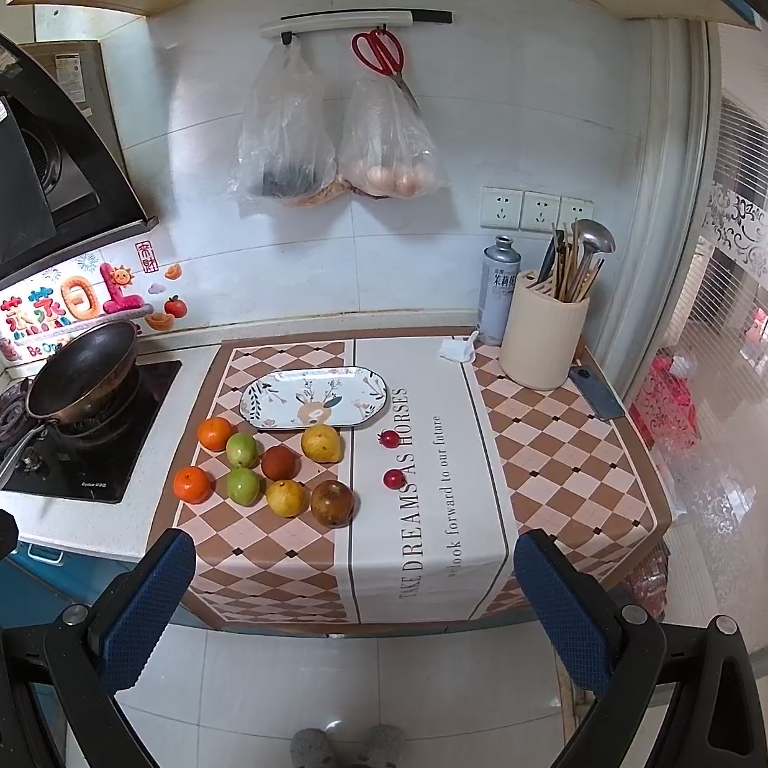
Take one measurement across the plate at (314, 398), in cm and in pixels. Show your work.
Actual size ≈ 28.3 cm
Edges: (238, 404), (388, 395)
Size in pixels = √((388 - 238)² + (404 - 395)²) = 150 px
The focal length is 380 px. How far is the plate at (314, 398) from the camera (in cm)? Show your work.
Distance from the camera = focal length × actual size / size in pixels = 380 × 28.3 / 150 = 71.7 cm
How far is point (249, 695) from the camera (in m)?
0.976
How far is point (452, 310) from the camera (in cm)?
85.0
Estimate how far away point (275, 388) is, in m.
0.753
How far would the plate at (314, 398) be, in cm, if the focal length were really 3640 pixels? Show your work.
Distance from the camera = focal length × actual size / size in pixels = 3640 × 28.3 / 150 = 686.7 cm
